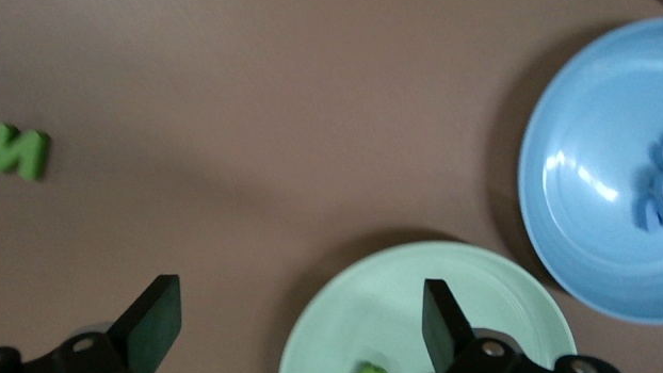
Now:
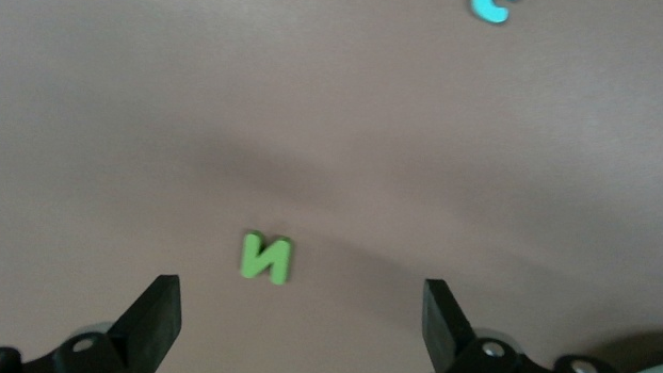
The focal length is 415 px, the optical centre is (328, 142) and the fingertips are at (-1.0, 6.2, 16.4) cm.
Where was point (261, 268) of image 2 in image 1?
[9, 161]
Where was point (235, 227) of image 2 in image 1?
out of view
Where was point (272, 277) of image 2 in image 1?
[21, 173]
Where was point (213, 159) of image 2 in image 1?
out of view
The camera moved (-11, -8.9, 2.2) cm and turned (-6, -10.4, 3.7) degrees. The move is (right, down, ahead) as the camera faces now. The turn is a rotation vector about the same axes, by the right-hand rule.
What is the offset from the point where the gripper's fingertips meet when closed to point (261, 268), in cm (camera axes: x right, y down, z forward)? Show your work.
Same point in image 1: (9, 161)
Lens distortion: small
Corrected for the turn = (9, 161) rotated by (6, 10.4, -3.7) degrees = (116, 134)
Shift in x = 116 - 261 = -145 px
Pixels from centre = 116 - 328 = -212 px
Depth = (focal length · move right - pixels from centre · move ahead) / shift = (415 · (-11) - (-212) · 2.2) / (-145) = (-4565 - (-466.4)) / (-145) = -4098.6 / (-145) = 28.3 cm
Right of the camera = (x - centre x) · depth / focal length = (261 - 328) · 28.3 / 415 = -4.6 cm
Down from the camera = (y - centre y) · depth / focal length = (268 - 142) · 28.3 / 415 = 8.6 cm
From the fingertips = (right, down, depth) - fingertips = (-4.6, 8.6, 28.3) - (-1.0, 6.2, 16.4) = (-3.6, 2.4, 11.9) cm
Would closing now pinch that exact spot? no
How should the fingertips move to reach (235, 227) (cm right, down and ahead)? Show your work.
Same point in image 1: out of view, so can't triangulate
Depth by eye ≈ 27.9 cm
Right of the camera = (x - centre x) · depth / focal length = (235 - 328) · 27.9 / 415 = -6.3 cm
Down from the camera = (y - centre y) · depth / focal length = (227 - 142) · 27.9 / 415 = 5.7 cm
From the fingertips = (right, down, depth) - fingertips = (-6.3, 5.7, 27.9) - (-1.0, 6.2, 16.4) = (-5.3, -0.5, 11.5) cm
Would closing now pinch that exact spot? no
